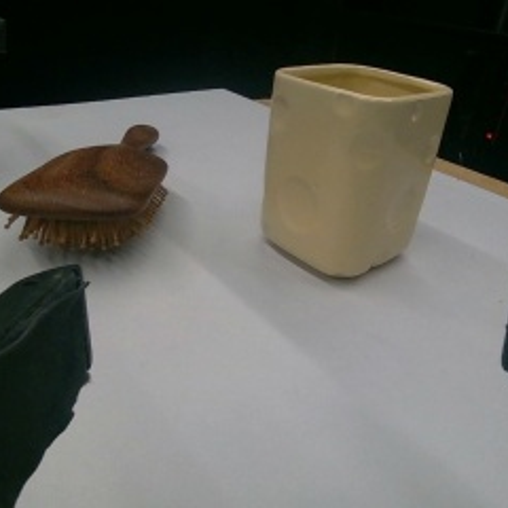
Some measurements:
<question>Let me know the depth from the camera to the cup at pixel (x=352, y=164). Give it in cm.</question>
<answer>roughly 23.2 centimeters</answer>
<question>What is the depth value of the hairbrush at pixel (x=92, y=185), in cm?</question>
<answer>roughly 25.0 centimeters</answer>
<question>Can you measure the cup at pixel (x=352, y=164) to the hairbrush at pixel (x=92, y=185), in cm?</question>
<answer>roughly 14.0 centimeters</answer>
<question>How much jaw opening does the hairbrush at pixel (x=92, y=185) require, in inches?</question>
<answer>roughly 3.8 inches</answer>
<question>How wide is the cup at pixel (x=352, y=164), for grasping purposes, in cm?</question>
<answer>roughly 9.8 centimeters</answer>
